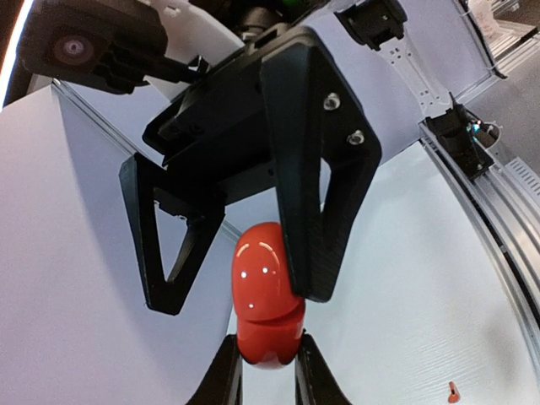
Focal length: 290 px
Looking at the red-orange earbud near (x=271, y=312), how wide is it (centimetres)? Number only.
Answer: 1.6
